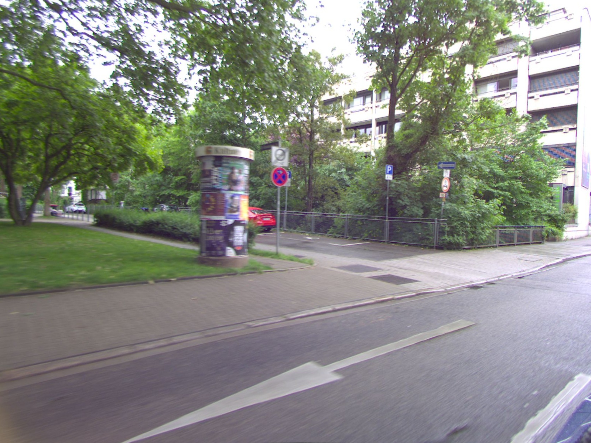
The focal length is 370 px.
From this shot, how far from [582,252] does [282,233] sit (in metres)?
13.9

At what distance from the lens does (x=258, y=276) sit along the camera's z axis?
26.4ft

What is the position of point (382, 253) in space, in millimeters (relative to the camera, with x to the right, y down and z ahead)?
(3064, 1079, 12907)

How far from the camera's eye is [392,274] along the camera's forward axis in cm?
909

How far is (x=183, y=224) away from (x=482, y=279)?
36.9 ft

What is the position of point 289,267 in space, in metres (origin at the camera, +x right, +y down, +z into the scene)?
(-0.14, 1.12, 9.19)

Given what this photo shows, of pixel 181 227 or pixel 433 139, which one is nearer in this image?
pixel 181 227

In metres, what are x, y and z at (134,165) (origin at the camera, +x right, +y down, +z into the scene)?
(-9.69, -3.24, 22.20)

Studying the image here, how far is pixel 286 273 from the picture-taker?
8.54 m

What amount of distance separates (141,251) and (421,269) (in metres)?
7.69

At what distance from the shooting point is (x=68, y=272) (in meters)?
6.93

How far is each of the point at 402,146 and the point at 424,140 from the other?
1.05m

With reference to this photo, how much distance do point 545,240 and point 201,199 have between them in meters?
20.5

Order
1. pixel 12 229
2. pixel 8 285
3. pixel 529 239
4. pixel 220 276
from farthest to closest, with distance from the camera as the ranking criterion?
pixel 529 239
pixel 12 229
pixel 220 276
pixel 8 285

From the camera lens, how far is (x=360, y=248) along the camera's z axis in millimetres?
14424

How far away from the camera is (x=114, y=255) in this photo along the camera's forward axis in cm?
904

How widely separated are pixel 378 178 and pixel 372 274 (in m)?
11.8

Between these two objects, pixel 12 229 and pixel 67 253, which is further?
pixel 12 229

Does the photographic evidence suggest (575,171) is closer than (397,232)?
No

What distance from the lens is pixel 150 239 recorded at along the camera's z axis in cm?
1500

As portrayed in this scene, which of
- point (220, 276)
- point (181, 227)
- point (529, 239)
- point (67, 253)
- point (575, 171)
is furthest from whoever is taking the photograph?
point (575, 171)

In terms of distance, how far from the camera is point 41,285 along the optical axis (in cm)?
608

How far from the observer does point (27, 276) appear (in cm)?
631
